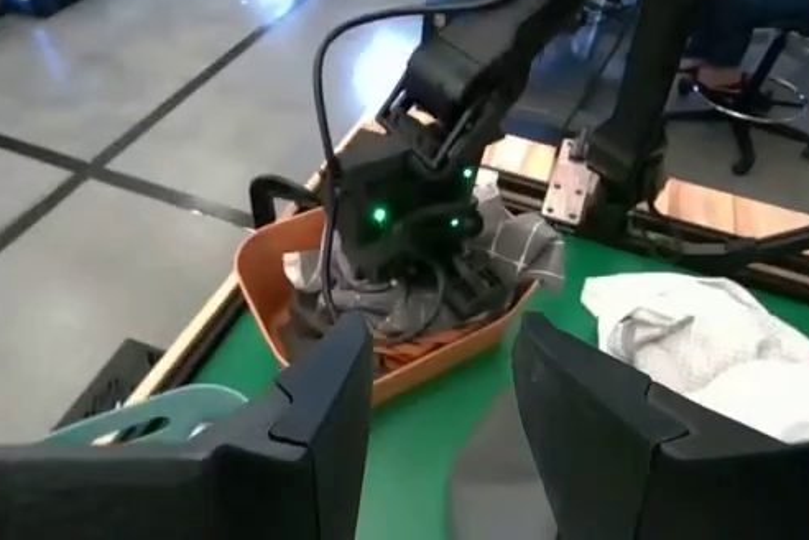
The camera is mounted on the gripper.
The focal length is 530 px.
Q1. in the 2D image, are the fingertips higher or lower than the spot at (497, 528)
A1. Higher.

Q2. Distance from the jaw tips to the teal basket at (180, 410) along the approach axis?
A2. 25.4 cm.

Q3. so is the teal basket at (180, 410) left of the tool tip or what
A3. Yes.

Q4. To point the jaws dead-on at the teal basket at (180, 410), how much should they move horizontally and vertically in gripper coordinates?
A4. Left by 17.9 cm, down by 20.8 cm.

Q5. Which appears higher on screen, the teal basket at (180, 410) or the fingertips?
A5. The fingertips.

